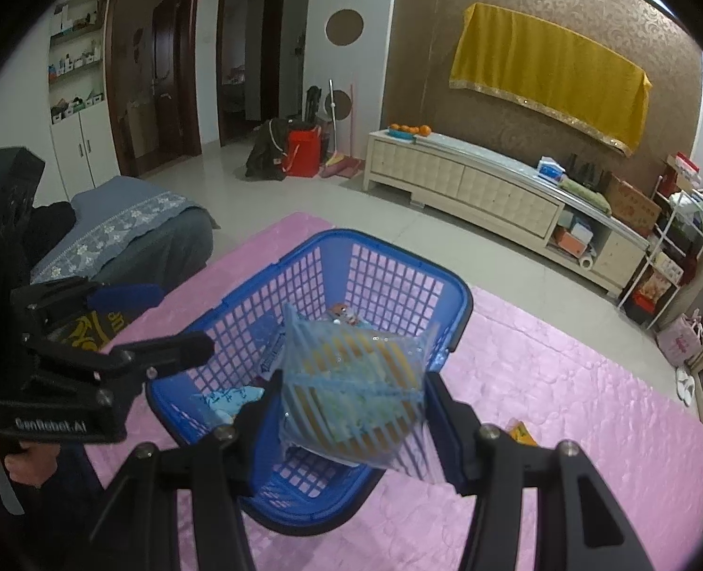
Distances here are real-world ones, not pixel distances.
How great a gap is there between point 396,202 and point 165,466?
1.732 metres

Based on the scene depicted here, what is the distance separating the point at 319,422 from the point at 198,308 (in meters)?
0.361

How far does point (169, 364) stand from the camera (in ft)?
0.336

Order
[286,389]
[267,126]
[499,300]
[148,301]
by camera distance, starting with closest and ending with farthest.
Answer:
[286,389] → [148,301] → [499,300] → [267,126]

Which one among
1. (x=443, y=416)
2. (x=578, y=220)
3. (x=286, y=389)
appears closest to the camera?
(x=443, y=416)

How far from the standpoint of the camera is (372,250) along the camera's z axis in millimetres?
316

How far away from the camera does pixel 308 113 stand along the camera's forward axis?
181.3 centimetres

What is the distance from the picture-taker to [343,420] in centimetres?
9.5

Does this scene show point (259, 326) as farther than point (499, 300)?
No

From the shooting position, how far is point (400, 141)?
4.744 ft

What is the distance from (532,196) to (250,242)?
1366 millimetres

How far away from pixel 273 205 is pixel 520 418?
1573mm

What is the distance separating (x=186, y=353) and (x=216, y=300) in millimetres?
313

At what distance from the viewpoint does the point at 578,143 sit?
113.6 centimetres

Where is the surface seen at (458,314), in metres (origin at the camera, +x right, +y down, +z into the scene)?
(0.093, 0.024, 0.239)

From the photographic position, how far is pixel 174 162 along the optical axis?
227.4cm

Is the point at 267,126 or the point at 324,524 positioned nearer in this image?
the point at 324,524

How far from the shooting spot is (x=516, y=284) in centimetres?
118.9

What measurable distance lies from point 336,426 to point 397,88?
2052mm

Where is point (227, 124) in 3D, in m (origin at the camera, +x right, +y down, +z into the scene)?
(-1.575, -2.070, 3.021)

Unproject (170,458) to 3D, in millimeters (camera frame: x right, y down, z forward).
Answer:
(-54, 50, 61)

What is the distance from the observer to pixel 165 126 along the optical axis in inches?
92.53

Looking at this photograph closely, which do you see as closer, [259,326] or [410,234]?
[259,326]
